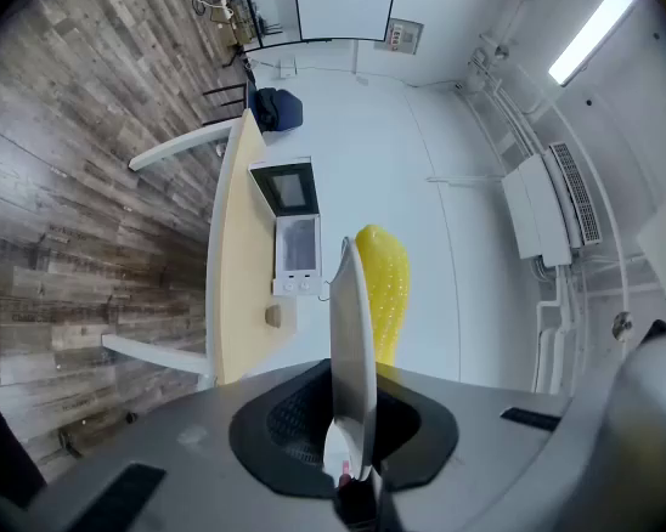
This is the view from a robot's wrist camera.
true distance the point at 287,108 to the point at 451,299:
7.2 feet.
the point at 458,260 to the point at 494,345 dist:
2.9 feet.
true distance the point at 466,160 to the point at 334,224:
5.4 feet.
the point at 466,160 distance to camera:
5.2 feet.
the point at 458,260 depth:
4.6 feet.
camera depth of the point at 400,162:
5.1 feet.
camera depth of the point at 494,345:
4.2 feet.
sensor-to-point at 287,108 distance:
4.3 feet.
